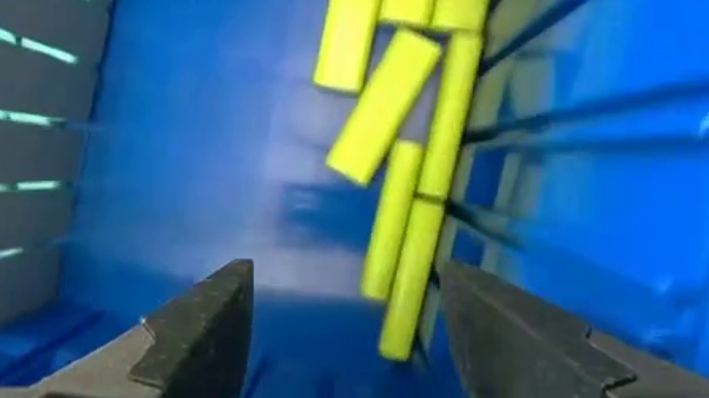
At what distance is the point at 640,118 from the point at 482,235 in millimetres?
84

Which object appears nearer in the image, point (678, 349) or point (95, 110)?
point (678, 349)

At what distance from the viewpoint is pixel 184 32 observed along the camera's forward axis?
26.1 cm

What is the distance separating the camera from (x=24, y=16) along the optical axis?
19.3 centimetres

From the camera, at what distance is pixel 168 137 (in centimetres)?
26.3

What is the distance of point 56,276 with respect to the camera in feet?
0.852

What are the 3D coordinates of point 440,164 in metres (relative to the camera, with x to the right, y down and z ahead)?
(0.038, -0.016, 0.239)

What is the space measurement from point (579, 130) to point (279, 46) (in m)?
0.172

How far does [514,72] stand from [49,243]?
0.230 metres

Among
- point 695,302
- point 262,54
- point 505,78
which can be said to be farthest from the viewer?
point 262,54

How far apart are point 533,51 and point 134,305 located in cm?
22.3

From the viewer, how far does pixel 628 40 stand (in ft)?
0.373

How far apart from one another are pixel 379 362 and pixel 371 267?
49mm

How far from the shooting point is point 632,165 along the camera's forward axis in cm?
10.5

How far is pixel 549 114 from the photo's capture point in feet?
0.490

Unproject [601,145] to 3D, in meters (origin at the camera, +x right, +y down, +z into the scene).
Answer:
(0.054, -0.012, 0.119)

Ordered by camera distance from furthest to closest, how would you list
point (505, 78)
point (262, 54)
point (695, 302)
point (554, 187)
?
point (262, 54)
point (505, 78)
point (554, 187)
point (695, 302)

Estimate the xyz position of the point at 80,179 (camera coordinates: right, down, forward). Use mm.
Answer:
(-148, -10, 262)

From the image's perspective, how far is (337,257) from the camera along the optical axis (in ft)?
0.857

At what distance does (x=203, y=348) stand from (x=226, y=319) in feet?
0.035

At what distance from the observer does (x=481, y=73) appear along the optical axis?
23.6 cm

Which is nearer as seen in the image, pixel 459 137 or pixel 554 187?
pixel 554 187
